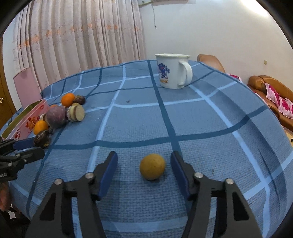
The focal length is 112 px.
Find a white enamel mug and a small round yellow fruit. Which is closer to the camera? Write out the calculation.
White enamel mug: at (172, 71), depth ~ 25.8 cm
Small round yellow fruit: at (152, 166), depth ~ 9.8 cm
Comparison: 9.8 < 25.8
Closer to the camera: small round yellow fruit
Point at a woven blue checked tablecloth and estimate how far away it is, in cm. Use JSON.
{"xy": [210, 118], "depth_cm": 16.6}
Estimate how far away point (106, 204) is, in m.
0.085
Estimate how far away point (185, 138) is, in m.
0.144
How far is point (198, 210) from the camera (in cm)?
4.3
